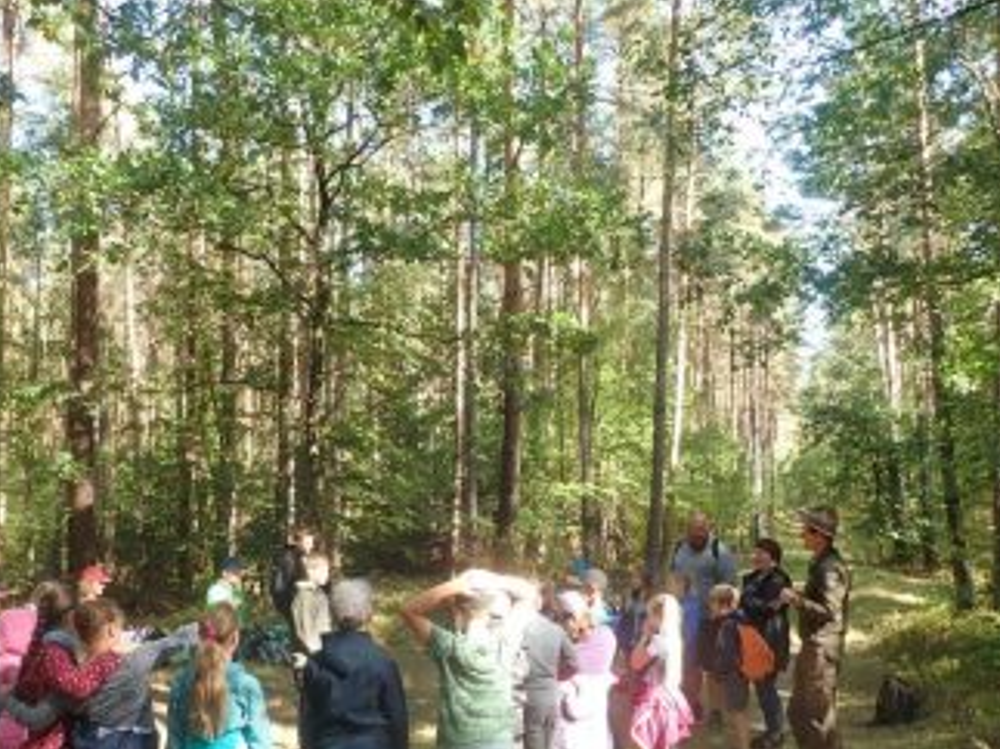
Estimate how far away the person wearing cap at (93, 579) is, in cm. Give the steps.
Edges: (92, 562), (92, 600)
Physical span: about 27.7 cm
Span in pixels = 600 - 562 = 38 px
Focal length: about 1070 px
Depth = focal length * physical span / span in pixels = 1070 * 27.7 / 38 = 780.0 cm
